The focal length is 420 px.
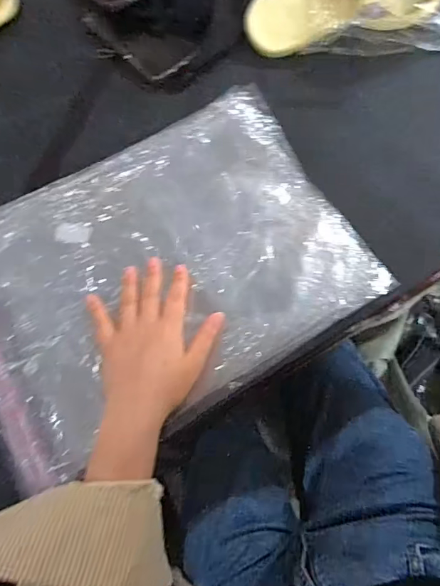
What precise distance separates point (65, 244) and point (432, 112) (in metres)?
0.47

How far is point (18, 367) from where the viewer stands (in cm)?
45.4

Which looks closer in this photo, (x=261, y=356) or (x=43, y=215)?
(x=261, y=356)

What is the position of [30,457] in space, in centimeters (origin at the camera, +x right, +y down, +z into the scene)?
(-16.9, 14.8, 42.4)

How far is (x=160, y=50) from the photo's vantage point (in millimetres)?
583

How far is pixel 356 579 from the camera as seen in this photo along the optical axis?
40.6cm

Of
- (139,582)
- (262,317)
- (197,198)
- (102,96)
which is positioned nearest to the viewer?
(139,582)

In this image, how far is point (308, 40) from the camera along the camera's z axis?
53.1 centimetres

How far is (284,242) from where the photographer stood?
0.46 metres

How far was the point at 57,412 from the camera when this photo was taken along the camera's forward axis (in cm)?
43.3

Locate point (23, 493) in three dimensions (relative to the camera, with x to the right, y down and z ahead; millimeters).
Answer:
(-166, 172, 407)

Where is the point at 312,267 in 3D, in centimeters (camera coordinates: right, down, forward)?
(10.1, -2.9, 44.4)

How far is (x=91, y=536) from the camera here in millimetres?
371

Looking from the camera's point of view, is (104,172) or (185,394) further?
(104,172)

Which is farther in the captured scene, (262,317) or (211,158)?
(211,158)

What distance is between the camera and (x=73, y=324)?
18.10 inches

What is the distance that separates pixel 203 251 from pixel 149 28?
1.203 feet

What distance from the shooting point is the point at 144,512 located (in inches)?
15.01

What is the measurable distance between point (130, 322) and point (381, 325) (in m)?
0.58

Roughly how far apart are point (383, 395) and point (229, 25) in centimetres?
61.5

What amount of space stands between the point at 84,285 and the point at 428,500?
0.47 m

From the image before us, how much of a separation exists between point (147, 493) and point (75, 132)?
1.479 ft

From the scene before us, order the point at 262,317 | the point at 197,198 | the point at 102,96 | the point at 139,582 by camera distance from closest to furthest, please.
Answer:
the point at 139,582
the point at 262,317
the point at 197,198
the point at 102,96
